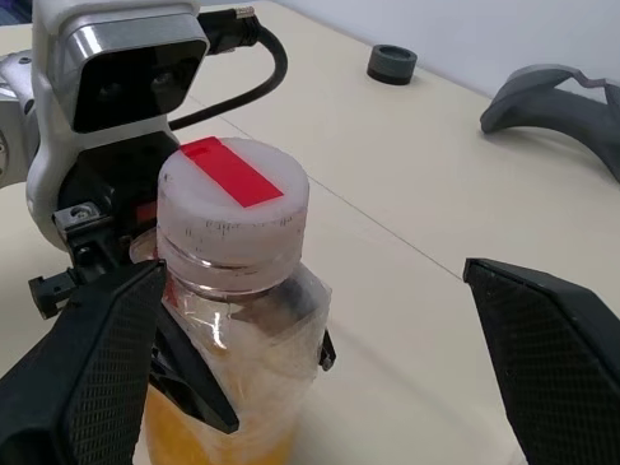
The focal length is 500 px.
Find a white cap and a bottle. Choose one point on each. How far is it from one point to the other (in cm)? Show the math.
White cap: pixel (225, 246), depth ≈ 11.9 cm
Bottle: pixel (251, 308), depth ≈ 13.2 cm
Difference across the image ≈ 1.8 cm
Depth difference = 13.2 - 11.9 = 1.3 cm
Distance = √(difference across the image² + depth difference²) = √(1.8² + 1.3²) = 2.2 cm
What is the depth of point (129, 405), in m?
0.079
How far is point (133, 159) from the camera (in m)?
0.181
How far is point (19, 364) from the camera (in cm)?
6.5
